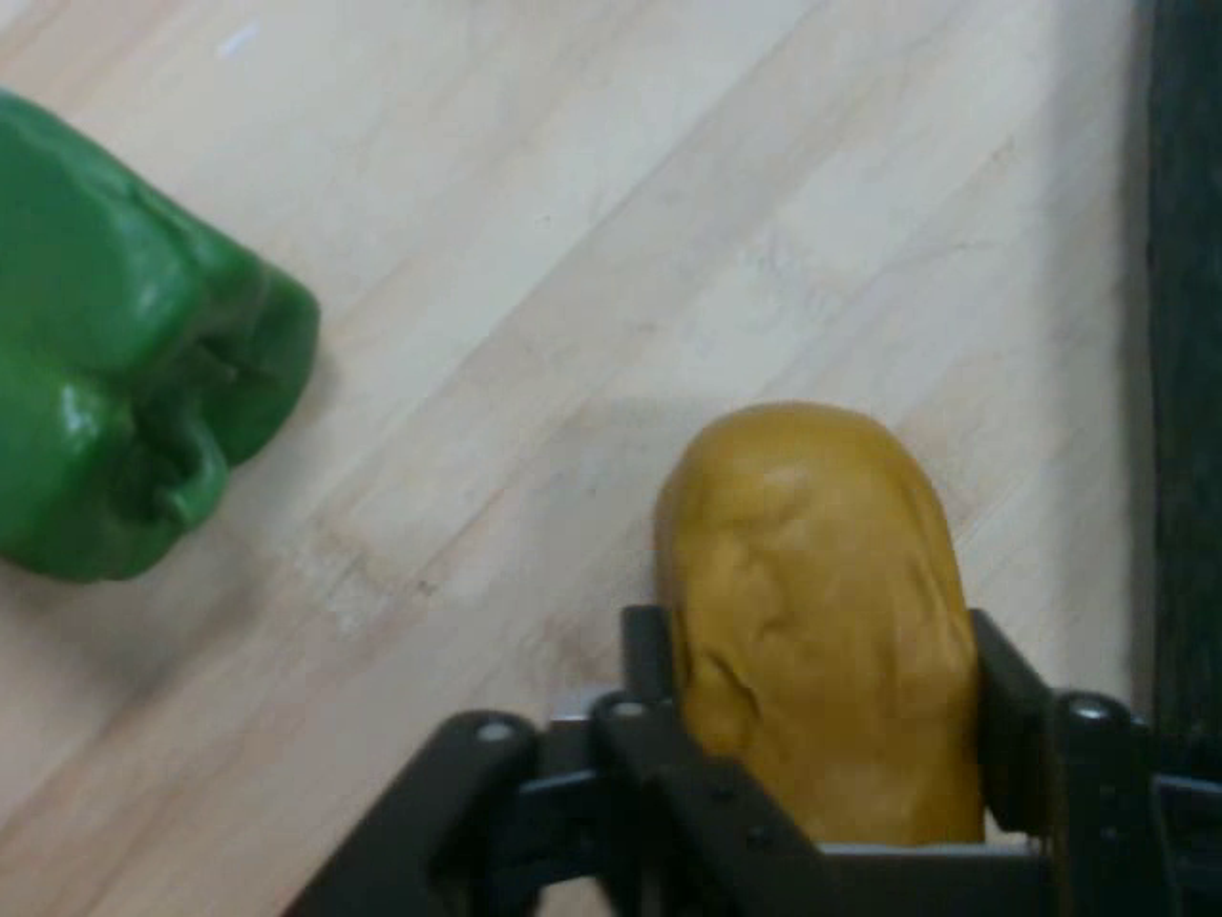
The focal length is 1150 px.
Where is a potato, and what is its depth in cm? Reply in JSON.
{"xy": [812, 572], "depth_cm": 16.5}
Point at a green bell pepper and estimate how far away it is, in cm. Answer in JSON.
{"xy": [115, 421], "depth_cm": 17.8}
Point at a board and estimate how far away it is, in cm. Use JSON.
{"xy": [571, 230], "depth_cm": 24.2}
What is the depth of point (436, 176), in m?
0.244
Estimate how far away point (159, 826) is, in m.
0.229
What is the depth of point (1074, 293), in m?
0.240
